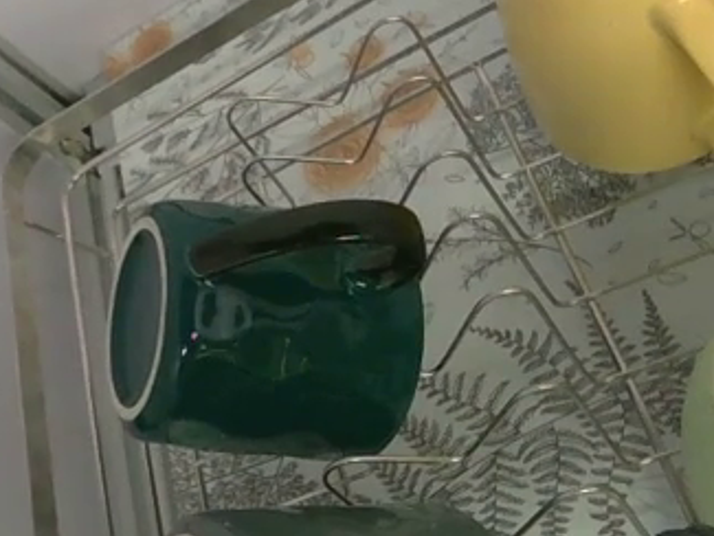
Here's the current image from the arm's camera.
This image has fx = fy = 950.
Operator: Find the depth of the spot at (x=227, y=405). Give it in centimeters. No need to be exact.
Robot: 30 cm.
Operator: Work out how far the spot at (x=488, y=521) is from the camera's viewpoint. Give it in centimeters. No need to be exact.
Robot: 37 cm.
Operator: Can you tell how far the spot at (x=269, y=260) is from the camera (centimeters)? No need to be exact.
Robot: 30 cm.
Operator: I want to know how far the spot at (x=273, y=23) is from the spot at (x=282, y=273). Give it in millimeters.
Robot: 250 mm.
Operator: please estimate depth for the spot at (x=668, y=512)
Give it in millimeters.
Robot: 351 mm.
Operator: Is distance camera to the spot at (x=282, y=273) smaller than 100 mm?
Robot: Nope.
